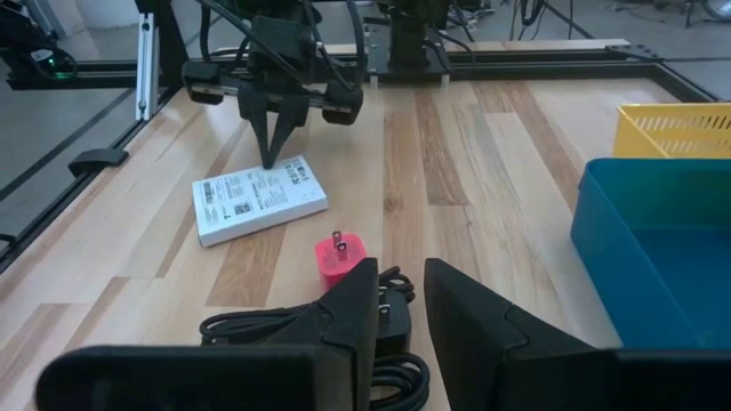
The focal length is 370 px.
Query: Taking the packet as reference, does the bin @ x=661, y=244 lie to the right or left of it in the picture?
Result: right
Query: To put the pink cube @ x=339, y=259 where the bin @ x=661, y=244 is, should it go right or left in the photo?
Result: right
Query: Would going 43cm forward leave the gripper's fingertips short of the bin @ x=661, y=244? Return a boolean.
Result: false
